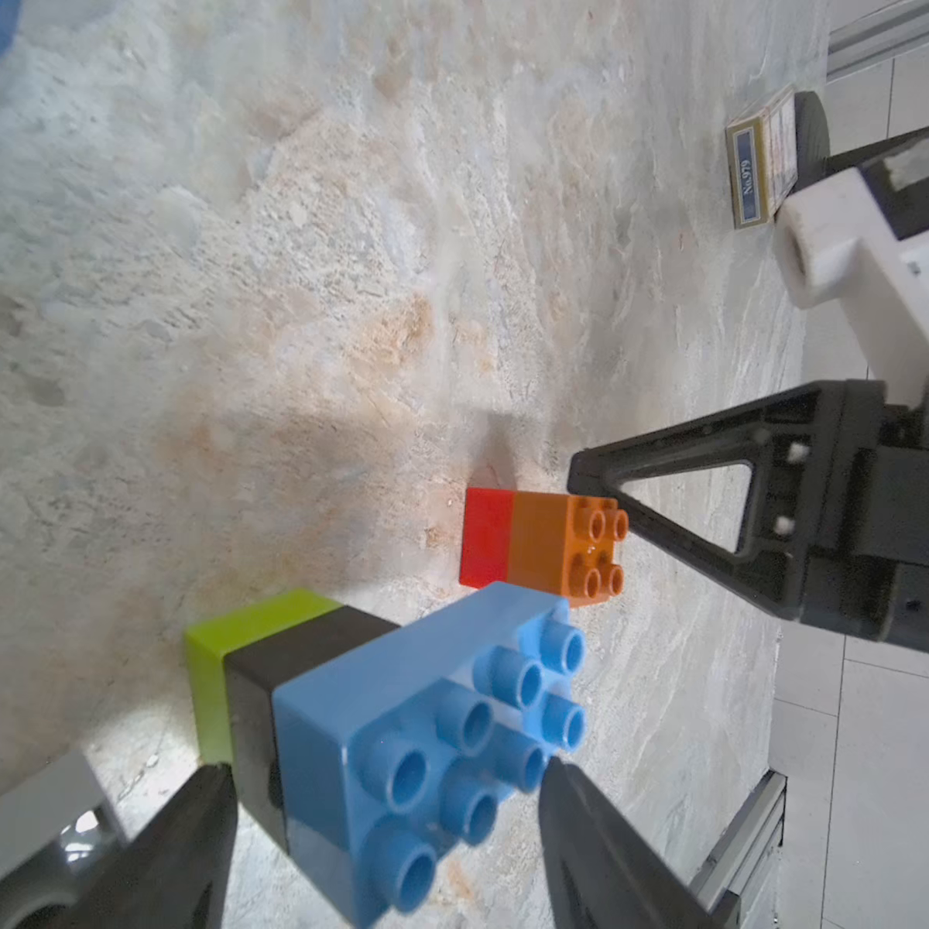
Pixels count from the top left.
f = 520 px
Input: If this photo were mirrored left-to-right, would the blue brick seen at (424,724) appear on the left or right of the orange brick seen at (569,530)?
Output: Right
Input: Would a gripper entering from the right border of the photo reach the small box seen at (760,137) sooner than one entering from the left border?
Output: Yes
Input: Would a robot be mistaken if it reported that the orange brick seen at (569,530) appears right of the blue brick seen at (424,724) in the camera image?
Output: No
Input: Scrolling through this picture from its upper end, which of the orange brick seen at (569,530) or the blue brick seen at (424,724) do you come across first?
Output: The orange brick
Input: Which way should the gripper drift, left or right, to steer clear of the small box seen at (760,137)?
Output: Left
